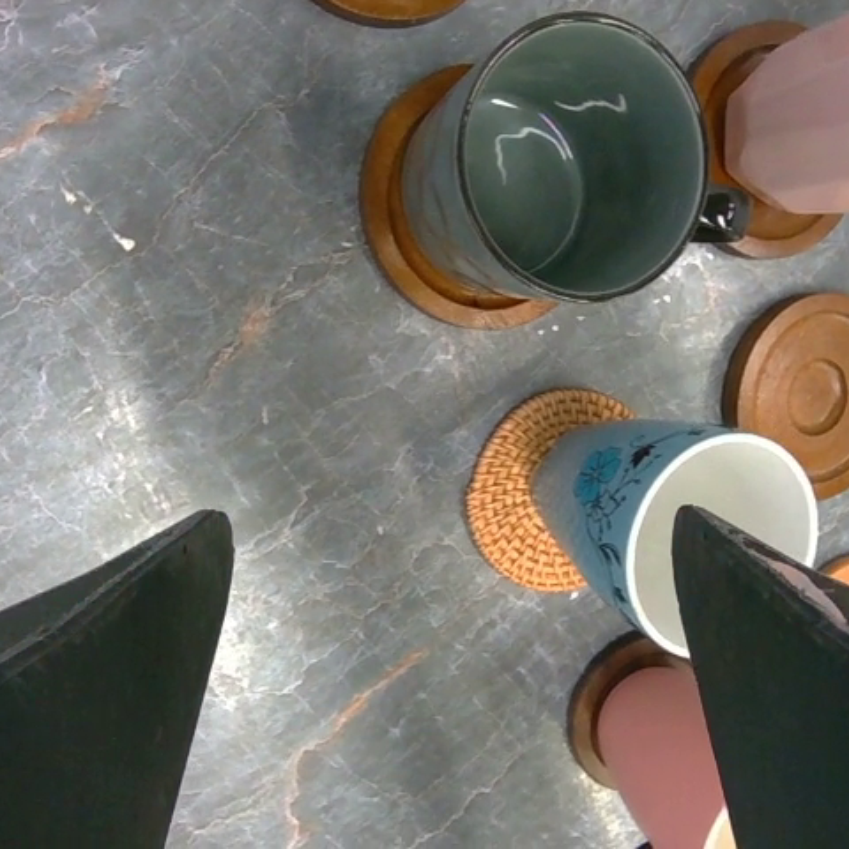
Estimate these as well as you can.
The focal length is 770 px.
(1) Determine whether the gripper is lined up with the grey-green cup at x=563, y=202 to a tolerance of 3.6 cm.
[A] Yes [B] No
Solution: B
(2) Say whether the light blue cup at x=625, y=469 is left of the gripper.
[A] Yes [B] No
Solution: B
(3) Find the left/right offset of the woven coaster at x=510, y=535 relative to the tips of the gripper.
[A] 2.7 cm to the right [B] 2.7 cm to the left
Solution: A
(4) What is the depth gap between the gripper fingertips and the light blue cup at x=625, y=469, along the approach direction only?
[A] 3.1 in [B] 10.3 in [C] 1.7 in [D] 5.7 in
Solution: A
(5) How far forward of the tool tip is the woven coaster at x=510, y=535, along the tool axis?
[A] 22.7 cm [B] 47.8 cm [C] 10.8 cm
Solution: C
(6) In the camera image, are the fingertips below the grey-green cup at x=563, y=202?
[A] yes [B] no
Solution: A
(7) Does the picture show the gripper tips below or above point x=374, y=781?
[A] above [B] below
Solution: A
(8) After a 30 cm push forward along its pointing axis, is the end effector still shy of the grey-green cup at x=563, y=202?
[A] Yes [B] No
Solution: B
